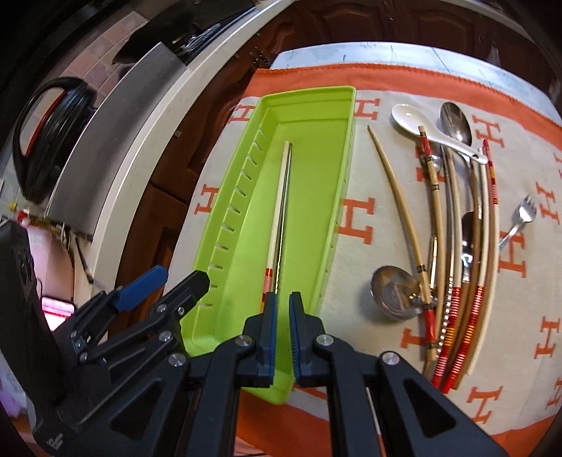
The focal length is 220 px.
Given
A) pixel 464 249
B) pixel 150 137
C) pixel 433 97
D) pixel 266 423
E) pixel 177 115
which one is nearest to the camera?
pixel 464 249

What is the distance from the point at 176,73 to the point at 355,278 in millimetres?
434

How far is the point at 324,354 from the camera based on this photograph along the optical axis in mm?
69

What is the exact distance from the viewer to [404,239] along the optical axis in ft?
0.531

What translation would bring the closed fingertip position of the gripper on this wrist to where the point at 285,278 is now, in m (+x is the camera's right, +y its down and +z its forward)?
(0.002, -0.003, 0.065)

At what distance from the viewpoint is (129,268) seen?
257 mm

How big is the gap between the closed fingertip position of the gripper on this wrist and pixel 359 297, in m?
0.072

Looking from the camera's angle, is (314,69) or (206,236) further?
(314,69)

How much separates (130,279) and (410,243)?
353mm

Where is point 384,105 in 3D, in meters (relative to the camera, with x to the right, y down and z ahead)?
(0.124, -0.164, 0.202)

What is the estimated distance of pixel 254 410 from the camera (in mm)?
165

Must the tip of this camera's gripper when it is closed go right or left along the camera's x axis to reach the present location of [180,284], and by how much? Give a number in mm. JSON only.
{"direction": "left", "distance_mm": 66}

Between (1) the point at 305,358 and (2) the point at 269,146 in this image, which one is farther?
(2) the point at 269,146

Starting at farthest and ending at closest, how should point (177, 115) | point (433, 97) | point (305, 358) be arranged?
1. point (177, 115)
2. point (433, 97)
3. point (305, 358)

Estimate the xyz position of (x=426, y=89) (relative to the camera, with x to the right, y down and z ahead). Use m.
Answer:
(0.191, -0.202, 0.183)

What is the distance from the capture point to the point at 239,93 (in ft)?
1.235

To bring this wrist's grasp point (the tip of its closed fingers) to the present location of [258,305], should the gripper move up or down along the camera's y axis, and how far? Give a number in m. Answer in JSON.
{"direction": "down", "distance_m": 0.024}

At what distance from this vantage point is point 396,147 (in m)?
0.184

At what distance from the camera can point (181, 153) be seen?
0.987 ft

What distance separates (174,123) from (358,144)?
0.257m

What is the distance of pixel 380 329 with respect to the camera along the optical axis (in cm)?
15.0

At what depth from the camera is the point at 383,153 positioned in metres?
0.186

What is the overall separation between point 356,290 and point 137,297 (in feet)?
0.591

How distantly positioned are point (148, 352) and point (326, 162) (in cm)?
21.8

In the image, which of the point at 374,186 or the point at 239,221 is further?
the point at 239,221

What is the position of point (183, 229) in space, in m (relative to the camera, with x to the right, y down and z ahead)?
(-0.131, -0.016, 0.264)

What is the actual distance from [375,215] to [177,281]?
238 millimetres
